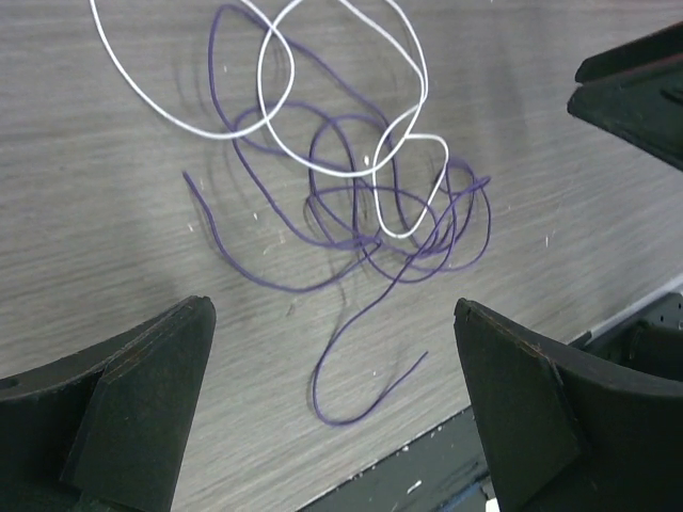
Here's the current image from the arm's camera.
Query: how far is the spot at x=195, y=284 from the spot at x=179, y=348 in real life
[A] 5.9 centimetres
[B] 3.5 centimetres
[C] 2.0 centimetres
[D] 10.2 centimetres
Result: D
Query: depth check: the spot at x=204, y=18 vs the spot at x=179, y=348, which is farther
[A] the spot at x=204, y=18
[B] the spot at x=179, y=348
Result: A
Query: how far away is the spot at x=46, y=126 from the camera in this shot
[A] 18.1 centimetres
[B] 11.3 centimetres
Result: A
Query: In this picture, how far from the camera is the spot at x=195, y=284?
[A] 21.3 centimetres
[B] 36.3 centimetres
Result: A
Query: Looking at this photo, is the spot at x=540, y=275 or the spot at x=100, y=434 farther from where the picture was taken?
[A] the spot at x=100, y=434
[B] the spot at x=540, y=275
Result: B
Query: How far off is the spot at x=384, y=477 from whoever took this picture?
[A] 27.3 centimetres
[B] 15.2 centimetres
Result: A
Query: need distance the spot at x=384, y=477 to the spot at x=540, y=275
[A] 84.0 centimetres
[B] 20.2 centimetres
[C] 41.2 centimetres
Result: B
